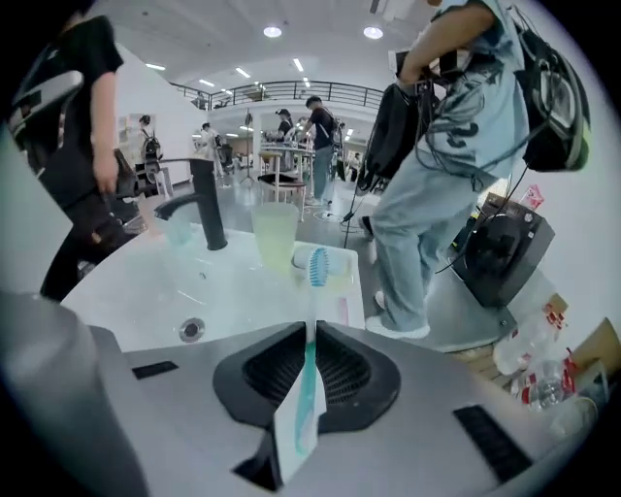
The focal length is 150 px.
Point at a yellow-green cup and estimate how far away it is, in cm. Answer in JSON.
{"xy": [276, 233], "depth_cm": 22.3}
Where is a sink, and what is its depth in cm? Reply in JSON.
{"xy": [233, 291], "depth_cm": 24.8}
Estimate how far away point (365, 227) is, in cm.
152.6
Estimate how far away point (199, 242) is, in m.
0.300
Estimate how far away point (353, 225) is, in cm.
166.7
